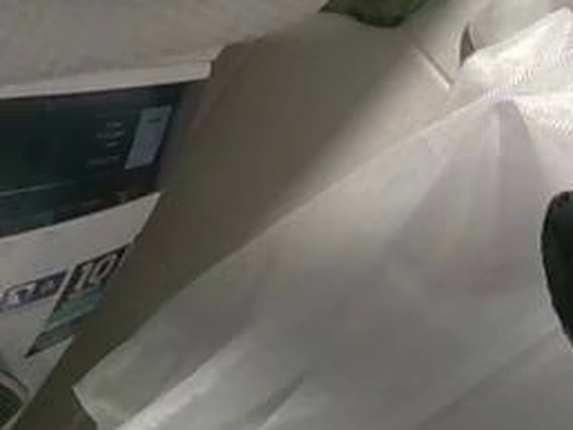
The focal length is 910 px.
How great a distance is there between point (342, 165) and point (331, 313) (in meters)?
0.142

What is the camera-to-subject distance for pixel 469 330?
0.454 metres

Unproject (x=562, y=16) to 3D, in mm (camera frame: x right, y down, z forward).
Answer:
(143, -104, 483)

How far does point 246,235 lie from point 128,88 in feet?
0.689

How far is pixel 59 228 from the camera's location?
19.90 inches

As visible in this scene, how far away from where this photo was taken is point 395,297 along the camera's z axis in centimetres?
47.3

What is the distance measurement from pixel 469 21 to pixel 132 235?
0.248 m

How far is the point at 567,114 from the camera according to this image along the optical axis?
40.4cm

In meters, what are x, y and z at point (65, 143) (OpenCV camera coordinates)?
(-0.114, -0.036, 0.459)

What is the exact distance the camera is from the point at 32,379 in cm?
64.7

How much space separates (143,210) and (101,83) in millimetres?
138

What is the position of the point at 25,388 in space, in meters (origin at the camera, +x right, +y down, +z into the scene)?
(-0.188, 0.126, 0.648)

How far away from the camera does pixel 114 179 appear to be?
1.699ft

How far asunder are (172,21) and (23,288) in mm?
203

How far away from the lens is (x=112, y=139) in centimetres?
49.0

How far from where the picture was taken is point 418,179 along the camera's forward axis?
46.3 centimetres

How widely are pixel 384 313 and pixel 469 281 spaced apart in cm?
4.9

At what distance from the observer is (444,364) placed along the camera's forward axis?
0.461 m
